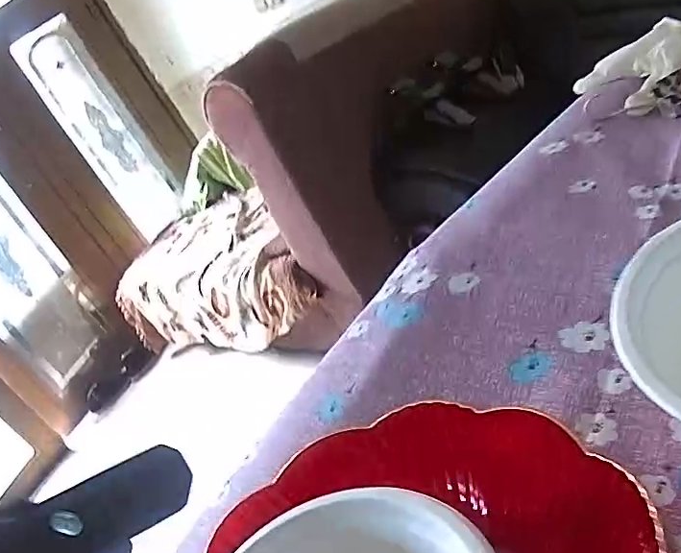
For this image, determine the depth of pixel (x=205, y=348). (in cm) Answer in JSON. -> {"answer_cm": 249.3}
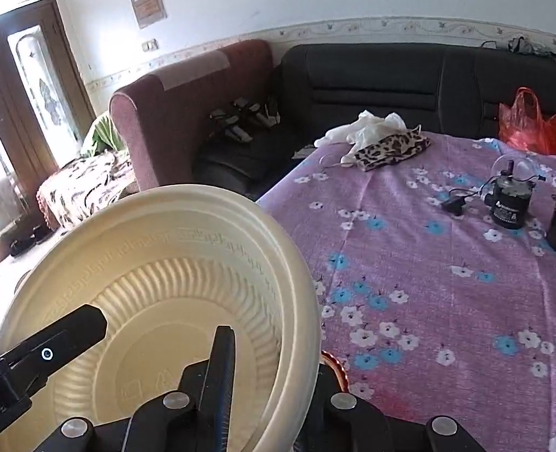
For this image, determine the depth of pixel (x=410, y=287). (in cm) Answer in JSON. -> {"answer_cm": 33.7}
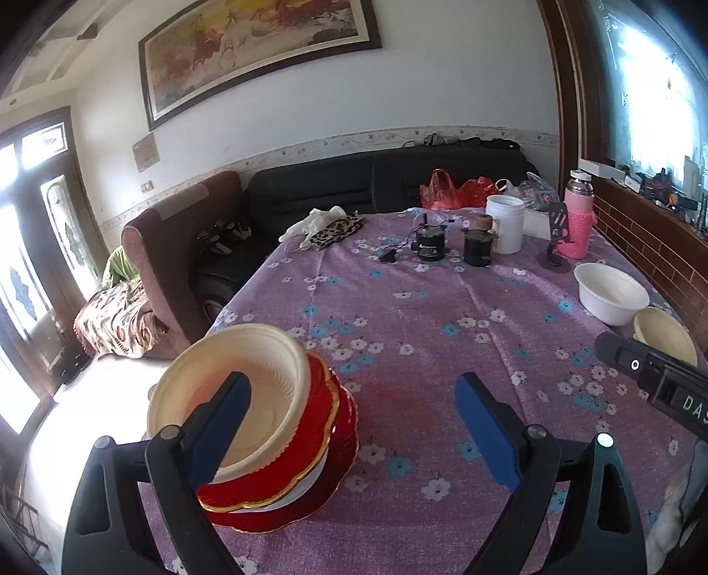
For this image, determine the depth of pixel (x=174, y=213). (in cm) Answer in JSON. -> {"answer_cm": 111.5}
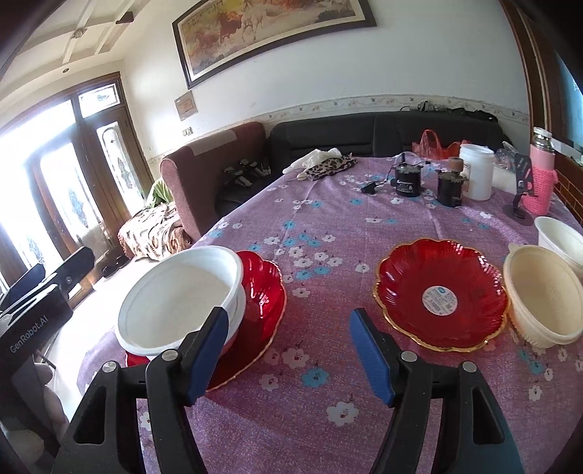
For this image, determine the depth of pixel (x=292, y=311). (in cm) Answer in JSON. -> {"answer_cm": 24.7}
